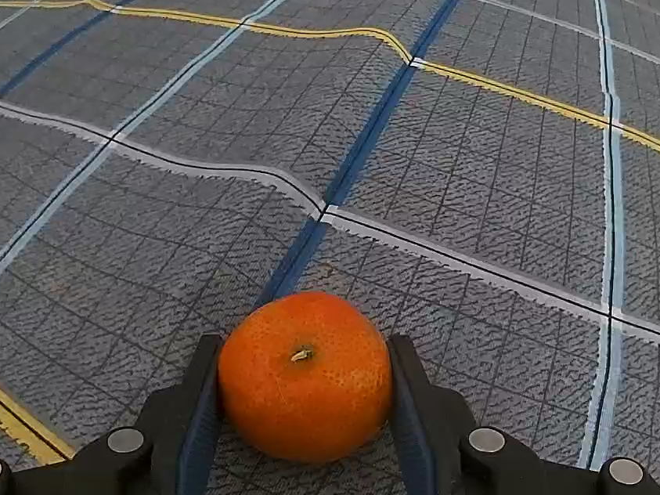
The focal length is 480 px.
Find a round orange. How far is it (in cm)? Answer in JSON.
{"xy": [302, 370], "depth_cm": 9.5}
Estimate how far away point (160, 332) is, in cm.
13.4
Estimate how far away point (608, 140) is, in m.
0.19
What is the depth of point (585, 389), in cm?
11.6
